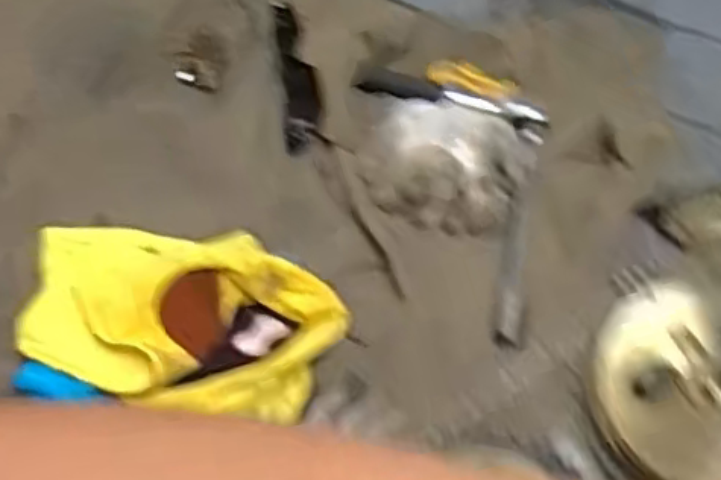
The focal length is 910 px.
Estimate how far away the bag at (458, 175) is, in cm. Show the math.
Opposite edges: (356, 156), (538, 156)
Actual span across the view ≈ 18.0 cm
Apparent span = 538 − 356 = 182 px
Depth = focal length × actual span ÷ apparent span = 910 × 18.0 ÷ 182 = 90.0 cm
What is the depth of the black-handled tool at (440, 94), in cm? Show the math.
Opposite edges: (360, 75), (549, 125)
Actual span across the view ≈ 20.2 cm
Apparent span = √((549 − 360)² + (125 − 75)²) = 196 px
Depth = focal length × actual span ÷ apparent span = 910 × 20.2 ÷ 196 = 93.8 cm
